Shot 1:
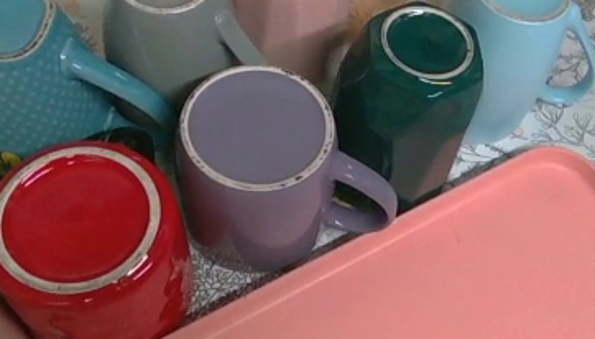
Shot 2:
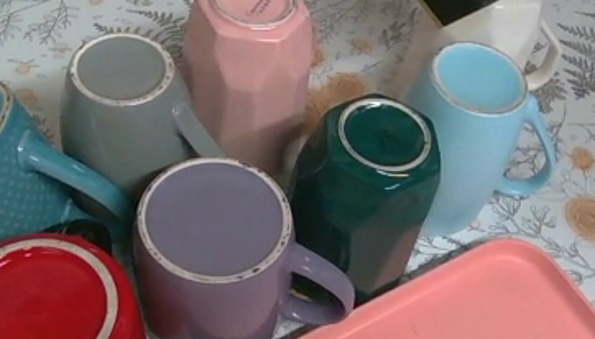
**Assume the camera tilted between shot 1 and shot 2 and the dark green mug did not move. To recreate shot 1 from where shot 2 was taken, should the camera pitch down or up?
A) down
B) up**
A

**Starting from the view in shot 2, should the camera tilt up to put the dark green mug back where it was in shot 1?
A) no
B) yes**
A

